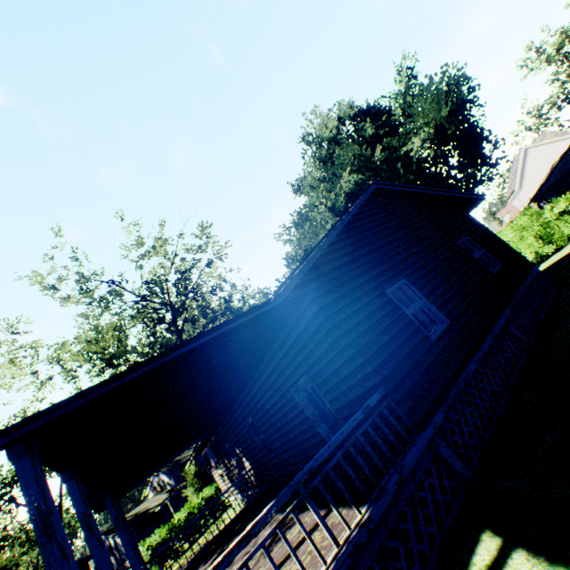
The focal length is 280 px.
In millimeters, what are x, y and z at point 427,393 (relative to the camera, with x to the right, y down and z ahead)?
(2845, 2167, 5707)

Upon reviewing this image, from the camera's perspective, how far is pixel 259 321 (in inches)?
225

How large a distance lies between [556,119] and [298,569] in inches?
3137

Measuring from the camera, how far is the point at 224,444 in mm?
15453

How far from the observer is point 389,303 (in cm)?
701

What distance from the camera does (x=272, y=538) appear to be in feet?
21.0

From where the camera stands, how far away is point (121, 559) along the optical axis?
42094mm

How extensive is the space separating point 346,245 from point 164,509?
5843 cm

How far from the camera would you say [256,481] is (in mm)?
12430

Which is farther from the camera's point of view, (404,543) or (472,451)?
(472,451)

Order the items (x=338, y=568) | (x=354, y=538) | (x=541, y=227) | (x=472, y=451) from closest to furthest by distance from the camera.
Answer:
(x=338, y=568) → (x=354, y=538) → (x=472, y=451) → (x=541, y=227)

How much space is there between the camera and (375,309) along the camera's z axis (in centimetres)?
671

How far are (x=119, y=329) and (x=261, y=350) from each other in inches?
817

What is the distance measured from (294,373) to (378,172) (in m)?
27.3

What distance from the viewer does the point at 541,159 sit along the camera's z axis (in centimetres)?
4734

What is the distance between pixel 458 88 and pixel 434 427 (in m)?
29.2

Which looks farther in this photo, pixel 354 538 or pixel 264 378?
pixel 264 378

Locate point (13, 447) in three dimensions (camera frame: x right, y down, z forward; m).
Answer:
(-3.12, 1.87, 3.28)

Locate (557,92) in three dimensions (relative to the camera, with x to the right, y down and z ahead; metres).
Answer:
(48.85, -34.50, 51.00)

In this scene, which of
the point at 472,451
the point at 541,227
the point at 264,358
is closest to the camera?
the point at 472,451

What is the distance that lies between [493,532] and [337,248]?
5921 millimetres

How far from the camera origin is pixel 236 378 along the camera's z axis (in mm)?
8461

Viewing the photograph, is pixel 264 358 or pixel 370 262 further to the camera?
pixel 264 358
